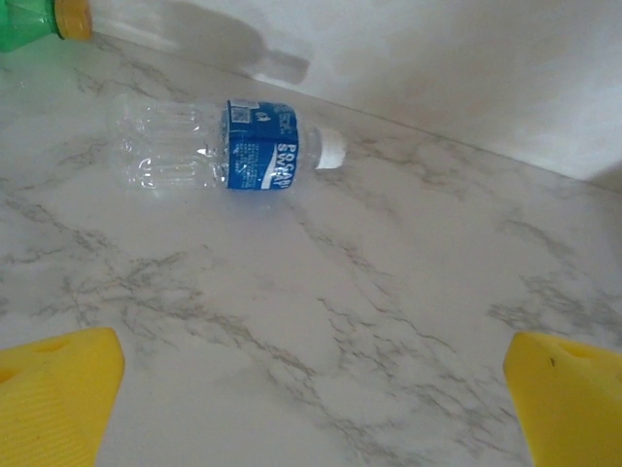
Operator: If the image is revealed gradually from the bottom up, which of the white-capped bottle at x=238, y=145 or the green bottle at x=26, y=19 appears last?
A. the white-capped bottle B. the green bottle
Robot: B
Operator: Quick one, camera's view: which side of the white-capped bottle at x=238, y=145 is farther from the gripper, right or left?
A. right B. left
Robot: B
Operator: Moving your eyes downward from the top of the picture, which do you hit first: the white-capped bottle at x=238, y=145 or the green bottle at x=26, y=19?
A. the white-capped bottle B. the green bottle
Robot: B
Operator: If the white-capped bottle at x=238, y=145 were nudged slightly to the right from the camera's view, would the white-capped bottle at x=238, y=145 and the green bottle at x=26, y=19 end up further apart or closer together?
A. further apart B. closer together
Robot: A
